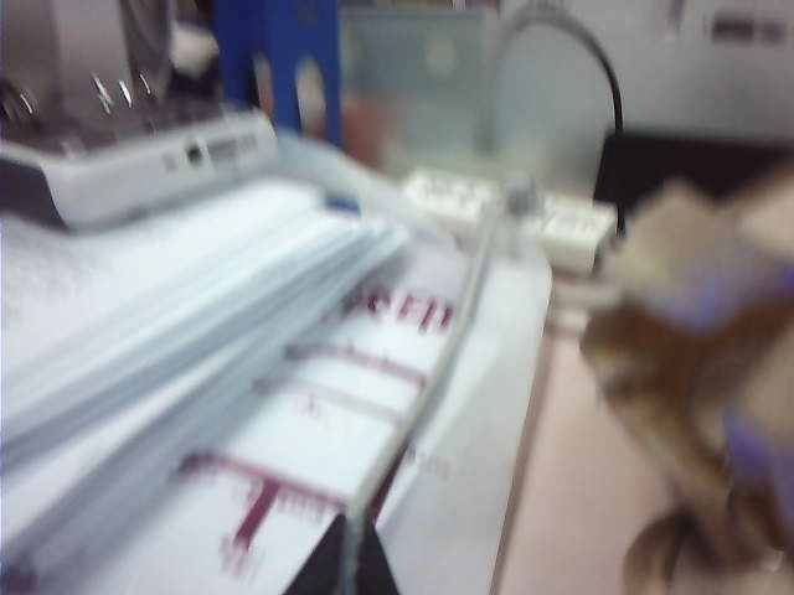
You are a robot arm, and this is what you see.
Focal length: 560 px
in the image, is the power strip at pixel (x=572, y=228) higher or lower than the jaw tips Higher
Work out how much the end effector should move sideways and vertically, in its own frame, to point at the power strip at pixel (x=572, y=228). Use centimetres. Right 13.9 cm, then down 9.2 cm
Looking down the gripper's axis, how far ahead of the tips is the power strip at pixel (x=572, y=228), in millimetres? 364 mm
